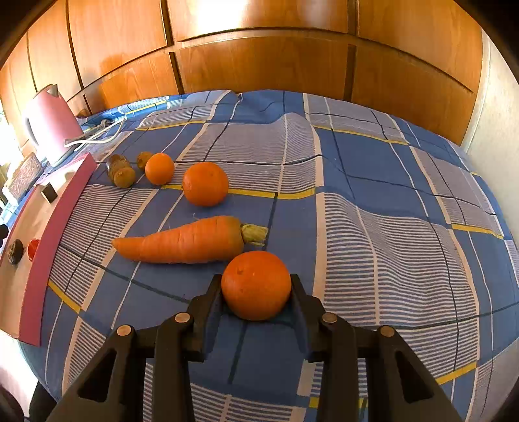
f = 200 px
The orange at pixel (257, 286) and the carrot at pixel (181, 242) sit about 6.2 cm from each other.
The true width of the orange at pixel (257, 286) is 3.7 cm.
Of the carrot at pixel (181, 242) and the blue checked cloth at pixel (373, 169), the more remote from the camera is the blue checked cloth.
